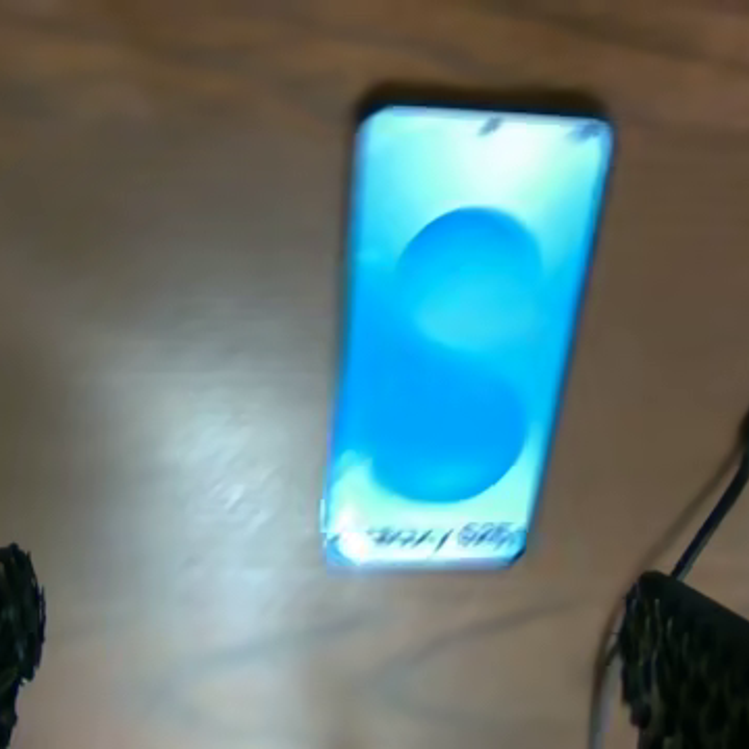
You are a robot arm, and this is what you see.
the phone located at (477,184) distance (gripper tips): 0.139 meters.
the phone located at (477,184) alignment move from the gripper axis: 0.042 meters right and 0.037 meters up.
